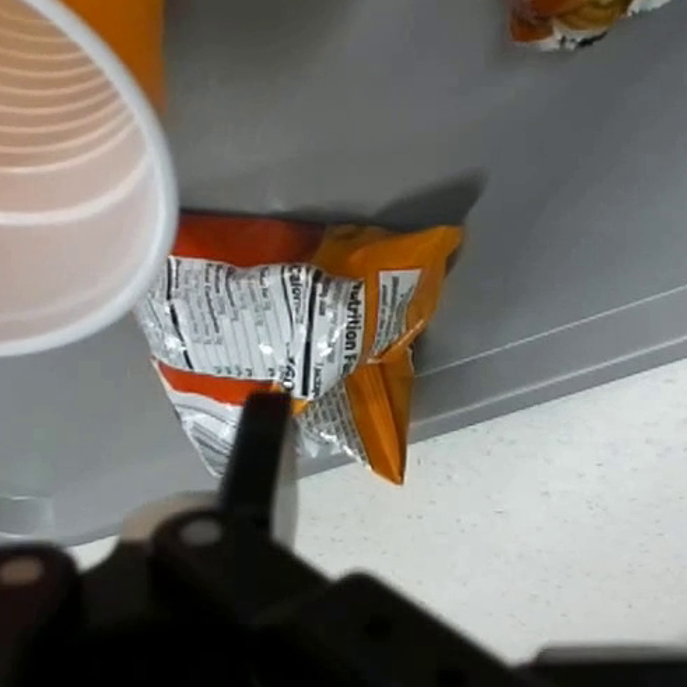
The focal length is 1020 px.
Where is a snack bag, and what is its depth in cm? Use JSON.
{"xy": [291, 305], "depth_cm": 30.9}
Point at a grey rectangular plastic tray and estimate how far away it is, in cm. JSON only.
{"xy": [677, 170], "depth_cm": 32.1}
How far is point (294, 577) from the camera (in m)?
0.101
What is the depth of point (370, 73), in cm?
29.4
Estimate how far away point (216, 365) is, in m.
0.331
